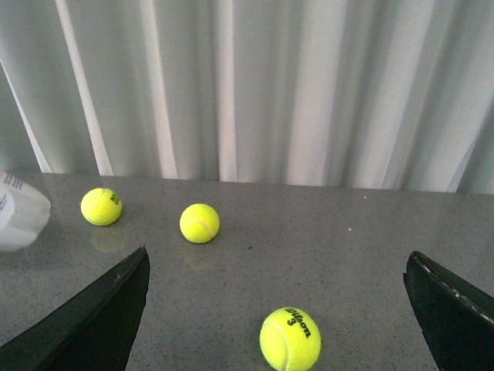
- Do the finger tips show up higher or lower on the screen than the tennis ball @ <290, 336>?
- Higher.
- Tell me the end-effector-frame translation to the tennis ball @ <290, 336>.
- 1.4in right, then 8.8in down, then 4.9in forward.
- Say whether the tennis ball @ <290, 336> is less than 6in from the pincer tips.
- No.
